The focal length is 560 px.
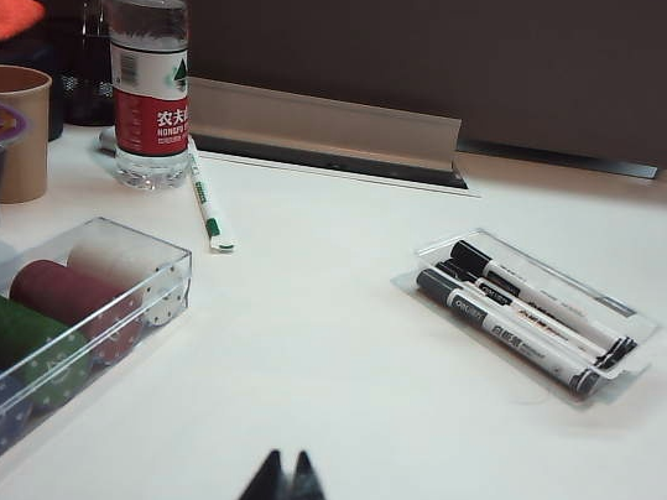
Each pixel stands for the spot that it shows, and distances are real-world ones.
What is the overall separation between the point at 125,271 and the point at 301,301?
0.121 m

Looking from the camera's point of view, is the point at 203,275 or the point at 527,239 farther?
the point at 527,239

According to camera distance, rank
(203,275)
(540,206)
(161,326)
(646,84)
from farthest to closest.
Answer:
(646,84), (540,206), (203,275), (161,326)

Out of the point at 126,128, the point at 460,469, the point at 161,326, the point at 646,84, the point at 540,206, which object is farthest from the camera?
the point at 646,84

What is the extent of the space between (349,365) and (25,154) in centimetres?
30.6

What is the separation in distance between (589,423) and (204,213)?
333 mm

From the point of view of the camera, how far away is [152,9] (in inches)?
17.17

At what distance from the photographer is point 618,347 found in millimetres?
374

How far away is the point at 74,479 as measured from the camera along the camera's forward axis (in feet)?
0.831

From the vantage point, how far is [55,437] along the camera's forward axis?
27.1 cm

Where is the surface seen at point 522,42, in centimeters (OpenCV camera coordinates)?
(22.7, -24.8, 67.2)

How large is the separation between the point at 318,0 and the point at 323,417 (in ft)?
1.670

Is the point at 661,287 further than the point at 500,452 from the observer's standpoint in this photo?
Yes

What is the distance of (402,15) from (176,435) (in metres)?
0.546

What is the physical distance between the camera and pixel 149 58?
0.452 meters

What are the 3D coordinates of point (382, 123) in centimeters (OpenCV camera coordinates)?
(6.1, -15.5, 68.5)

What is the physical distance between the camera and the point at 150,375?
31.5 cm

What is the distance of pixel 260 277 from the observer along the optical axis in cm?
41.7

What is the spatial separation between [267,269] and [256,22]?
1.202 feet

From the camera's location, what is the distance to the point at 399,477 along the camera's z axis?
0.279m

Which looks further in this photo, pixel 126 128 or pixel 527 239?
pixel 527 239

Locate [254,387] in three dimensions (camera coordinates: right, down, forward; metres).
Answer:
(-0.045, 0.078, 0.318)

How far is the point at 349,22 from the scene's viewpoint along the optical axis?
66.0 centimetres
